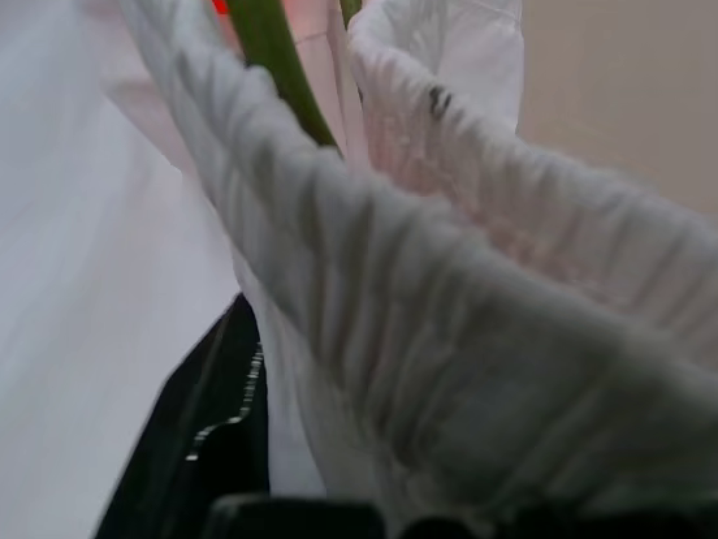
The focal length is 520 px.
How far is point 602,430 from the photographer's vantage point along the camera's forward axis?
77mm

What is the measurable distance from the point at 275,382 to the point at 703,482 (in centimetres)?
6.4

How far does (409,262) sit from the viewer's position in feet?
0.270

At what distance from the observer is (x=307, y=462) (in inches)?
2.62

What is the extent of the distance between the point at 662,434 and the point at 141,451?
7.3cm

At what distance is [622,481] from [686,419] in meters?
0.015

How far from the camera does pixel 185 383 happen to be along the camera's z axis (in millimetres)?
62

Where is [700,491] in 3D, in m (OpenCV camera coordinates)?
(0.050, 0.032, 0.075)

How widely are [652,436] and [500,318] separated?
0.028 metres

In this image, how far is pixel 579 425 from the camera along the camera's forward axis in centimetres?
7.7

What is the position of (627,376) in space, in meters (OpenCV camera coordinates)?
(0.042, 0.017, 0.079)

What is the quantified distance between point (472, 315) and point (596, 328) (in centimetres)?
2.0

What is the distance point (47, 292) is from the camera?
173 millimetres

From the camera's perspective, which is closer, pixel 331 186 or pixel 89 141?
pixel 331 186

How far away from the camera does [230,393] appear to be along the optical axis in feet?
0.201

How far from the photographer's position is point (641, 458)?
76 millimetres

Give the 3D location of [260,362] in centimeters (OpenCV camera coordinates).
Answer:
(-1.3, 1.2, 6.7)

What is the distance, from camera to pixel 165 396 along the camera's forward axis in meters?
0.062
